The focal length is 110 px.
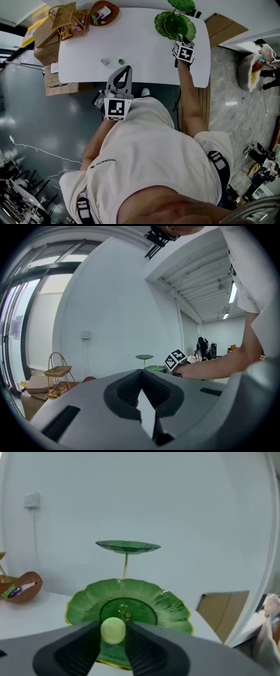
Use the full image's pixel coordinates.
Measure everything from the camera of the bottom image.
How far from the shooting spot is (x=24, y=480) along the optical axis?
1.070 feet

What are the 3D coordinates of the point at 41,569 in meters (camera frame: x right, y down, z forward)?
(-0.582, 0.034, 0.490)

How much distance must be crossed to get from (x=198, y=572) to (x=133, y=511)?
0.524 m

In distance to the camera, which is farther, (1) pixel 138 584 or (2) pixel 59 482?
(2) pixel 59 482

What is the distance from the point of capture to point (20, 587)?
12.67 inches

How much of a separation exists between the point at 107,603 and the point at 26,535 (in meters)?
0.673

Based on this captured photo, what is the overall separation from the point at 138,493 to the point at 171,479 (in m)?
0.195

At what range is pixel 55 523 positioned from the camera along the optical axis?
1.471 ft

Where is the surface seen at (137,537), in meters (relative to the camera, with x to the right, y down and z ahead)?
(-0.011, -0.132, 0.551)

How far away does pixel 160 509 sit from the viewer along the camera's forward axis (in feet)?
1.751

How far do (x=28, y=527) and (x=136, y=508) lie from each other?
2.037ft

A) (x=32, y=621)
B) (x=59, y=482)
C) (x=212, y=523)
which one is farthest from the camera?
(x=212, y=523)

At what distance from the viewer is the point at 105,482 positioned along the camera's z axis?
449 mm

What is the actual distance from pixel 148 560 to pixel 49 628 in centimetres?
53.0

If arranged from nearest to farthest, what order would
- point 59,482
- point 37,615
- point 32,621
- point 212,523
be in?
point 32,621 → point 37,615 → point 59,482 → point 212,523

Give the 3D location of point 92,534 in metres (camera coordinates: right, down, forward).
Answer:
(-0.230, -0.149, 0.505)

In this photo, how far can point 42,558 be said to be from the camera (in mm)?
477

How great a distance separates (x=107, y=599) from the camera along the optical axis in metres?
0.209

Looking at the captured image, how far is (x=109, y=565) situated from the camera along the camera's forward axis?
0.563 metres

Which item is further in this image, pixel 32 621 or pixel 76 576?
pixel 76 576

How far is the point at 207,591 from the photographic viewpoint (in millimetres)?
738

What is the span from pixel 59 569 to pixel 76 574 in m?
0.107

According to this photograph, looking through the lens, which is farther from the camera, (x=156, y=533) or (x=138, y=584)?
(x=156, y=533)
